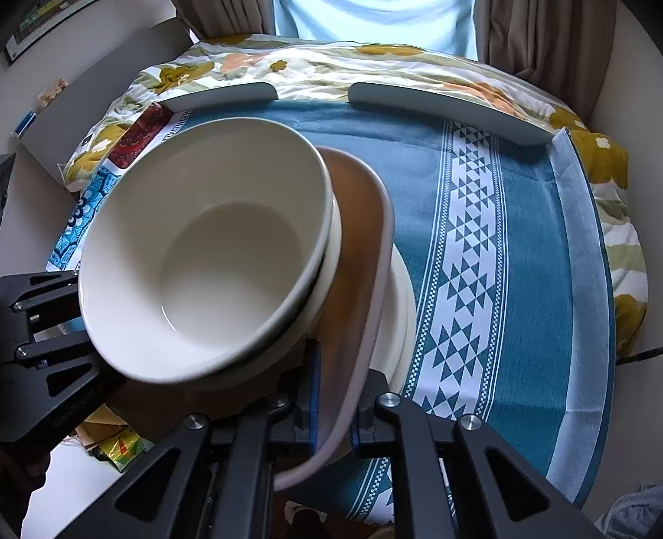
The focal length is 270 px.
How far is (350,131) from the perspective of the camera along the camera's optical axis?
27.4cm

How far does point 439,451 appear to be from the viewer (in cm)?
6.2

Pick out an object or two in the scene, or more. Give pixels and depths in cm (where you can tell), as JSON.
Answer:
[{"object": "bright window", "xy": [372, 10]}, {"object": "teal cloth", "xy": [533, 253], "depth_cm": 18.6}, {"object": "floral quilt", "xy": [311, 64], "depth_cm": 74.2}, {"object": "white triangle-pattern band", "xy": [467, 262]}]

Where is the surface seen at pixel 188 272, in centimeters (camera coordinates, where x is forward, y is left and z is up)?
(12.6, 7.5, -0.1)

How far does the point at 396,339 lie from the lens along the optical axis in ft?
0.397

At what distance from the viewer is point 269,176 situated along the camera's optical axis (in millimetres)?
123

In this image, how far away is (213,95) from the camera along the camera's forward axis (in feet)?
1.093

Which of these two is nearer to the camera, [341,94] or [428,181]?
[428,181]

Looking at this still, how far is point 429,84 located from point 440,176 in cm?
66.4

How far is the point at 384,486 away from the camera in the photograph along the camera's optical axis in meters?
0.123

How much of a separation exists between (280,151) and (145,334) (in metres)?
0.103

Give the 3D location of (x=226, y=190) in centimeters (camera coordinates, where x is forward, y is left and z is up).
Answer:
(13.4, 5.7, 4.4)

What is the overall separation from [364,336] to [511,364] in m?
0.144

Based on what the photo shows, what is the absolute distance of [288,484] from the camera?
0.196 feet

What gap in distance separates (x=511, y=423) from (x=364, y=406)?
0.463 ft

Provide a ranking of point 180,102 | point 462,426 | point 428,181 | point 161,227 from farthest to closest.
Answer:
point 180,102, point 428,181, point 161,227, point 462,426

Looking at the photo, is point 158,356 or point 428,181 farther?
point 428,181

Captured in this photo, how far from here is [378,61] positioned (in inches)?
28.63
